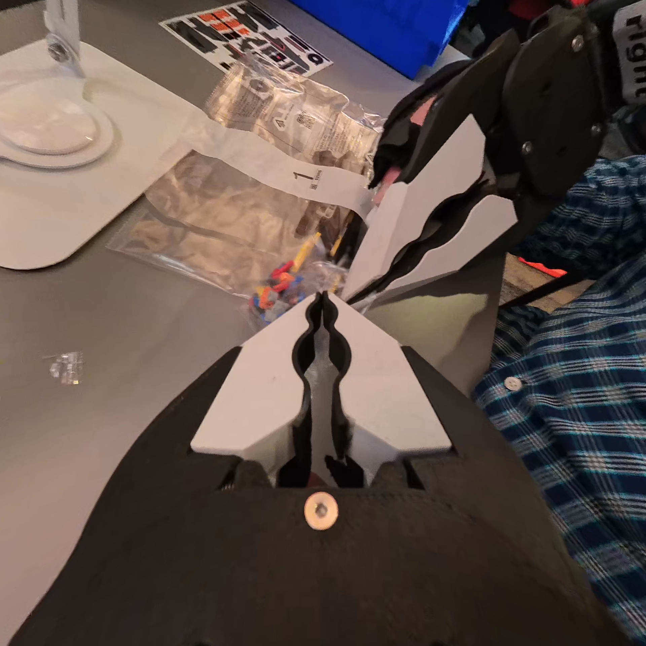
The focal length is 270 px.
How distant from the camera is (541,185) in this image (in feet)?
0.460

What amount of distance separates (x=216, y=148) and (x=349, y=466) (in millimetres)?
295

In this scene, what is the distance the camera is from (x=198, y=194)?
0.244 m

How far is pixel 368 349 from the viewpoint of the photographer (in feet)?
0.308

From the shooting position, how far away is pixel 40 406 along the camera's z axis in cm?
15.9

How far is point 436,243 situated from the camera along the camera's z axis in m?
0.146

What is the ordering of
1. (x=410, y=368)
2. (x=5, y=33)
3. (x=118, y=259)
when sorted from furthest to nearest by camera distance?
(x=5, y=33)
(x=118, y=259)
(x=410, y=368)

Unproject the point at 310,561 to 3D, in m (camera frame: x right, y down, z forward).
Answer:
(-0.002, 0.038, 0.043)

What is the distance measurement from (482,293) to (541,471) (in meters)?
0.181

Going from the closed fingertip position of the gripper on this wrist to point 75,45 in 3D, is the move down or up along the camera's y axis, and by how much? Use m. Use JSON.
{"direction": "up", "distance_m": 0.218}

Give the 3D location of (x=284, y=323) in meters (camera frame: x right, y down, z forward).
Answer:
(-0.015, 0.000, 0.107)

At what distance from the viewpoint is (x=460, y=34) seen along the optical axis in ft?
7.825

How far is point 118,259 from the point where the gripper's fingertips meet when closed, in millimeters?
166

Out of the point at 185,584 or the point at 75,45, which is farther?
the point at 75,45

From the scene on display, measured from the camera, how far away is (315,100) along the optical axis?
0.281m

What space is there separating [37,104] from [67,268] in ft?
0.493

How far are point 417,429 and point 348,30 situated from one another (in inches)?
23.46

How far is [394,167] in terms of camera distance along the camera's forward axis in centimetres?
15.1

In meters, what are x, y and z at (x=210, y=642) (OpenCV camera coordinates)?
(-0.015, 0.043, 0.036)

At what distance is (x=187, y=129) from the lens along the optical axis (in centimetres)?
26.3

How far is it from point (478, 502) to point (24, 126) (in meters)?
0.358

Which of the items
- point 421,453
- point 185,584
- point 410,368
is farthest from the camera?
point 410,368

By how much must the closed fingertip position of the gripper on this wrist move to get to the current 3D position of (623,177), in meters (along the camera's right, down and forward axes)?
(0.292, -0.126, 0.112)

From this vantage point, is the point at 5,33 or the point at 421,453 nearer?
the point at 421,453

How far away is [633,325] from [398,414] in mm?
234

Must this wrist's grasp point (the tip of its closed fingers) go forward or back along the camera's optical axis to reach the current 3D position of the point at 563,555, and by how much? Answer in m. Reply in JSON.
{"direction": "back", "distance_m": 0.105}

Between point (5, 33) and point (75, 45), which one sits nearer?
point (75, 45)
